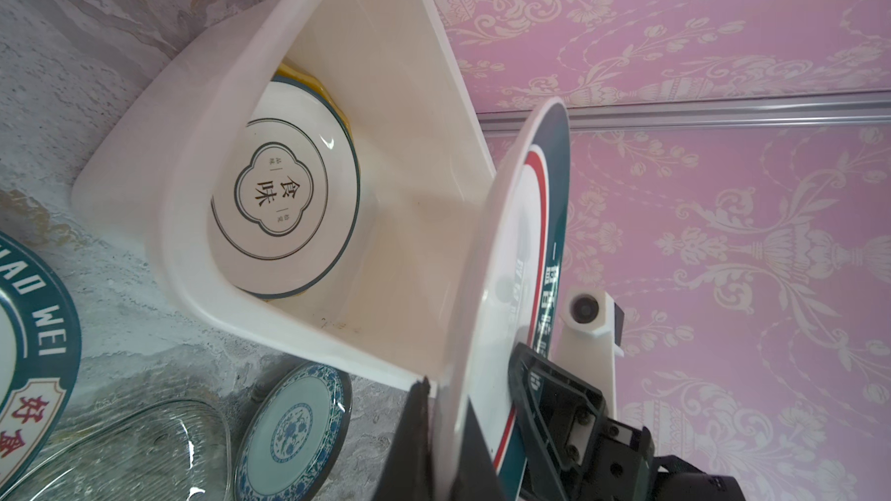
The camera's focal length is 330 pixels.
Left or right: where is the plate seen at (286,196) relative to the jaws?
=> Left, I think.
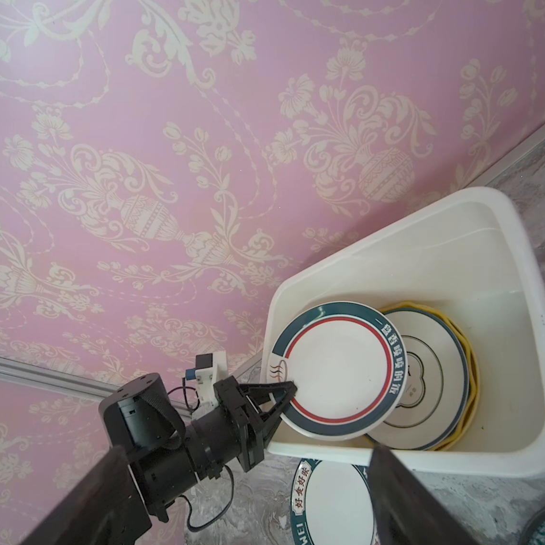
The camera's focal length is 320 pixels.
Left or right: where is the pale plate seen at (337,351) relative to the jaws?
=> Right, I think.
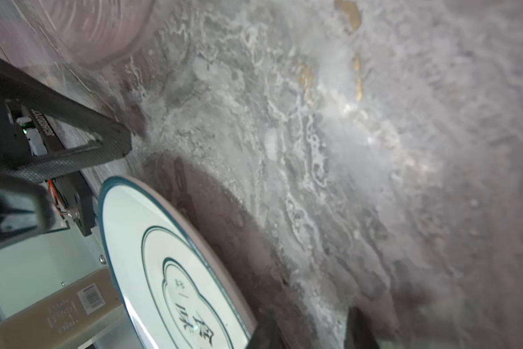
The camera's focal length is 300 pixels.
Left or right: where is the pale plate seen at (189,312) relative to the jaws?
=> Left, I think.
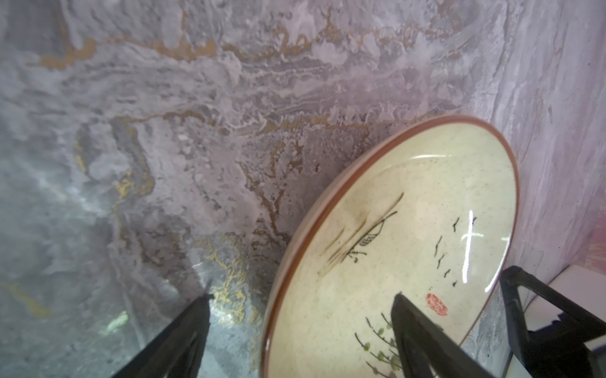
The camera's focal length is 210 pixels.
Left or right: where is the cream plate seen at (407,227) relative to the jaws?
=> Right, I think.
